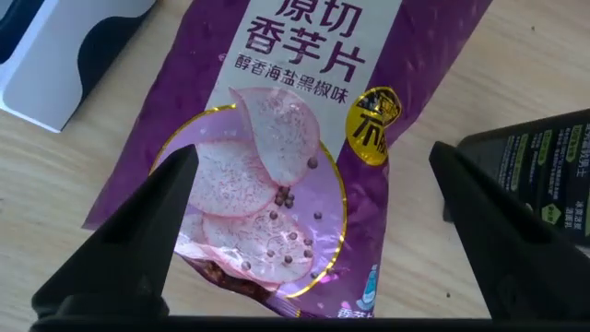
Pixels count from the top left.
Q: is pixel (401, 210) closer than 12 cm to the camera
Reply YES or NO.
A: NO
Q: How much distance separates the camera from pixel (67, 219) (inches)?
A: 7.1
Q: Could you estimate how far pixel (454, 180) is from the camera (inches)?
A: 4.1
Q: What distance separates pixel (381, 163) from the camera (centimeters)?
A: 14.4
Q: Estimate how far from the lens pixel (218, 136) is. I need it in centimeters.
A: 14.0
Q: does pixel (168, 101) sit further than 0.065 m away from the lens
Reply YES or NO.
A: YES
